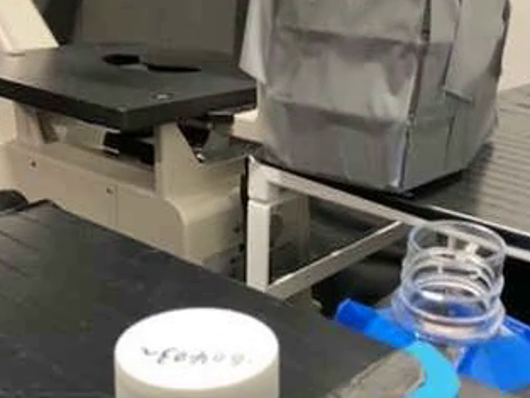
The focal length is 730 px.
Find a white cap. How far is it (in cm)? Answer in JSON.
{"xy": [197, 368], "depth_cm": 16.4}
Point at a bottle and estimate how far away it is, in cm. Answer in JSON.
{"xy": [444, 305], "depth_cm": 25.2}
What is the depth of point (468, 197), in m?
0.380
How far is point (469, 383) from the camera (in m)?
0.217
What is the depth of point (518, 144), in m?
0.495
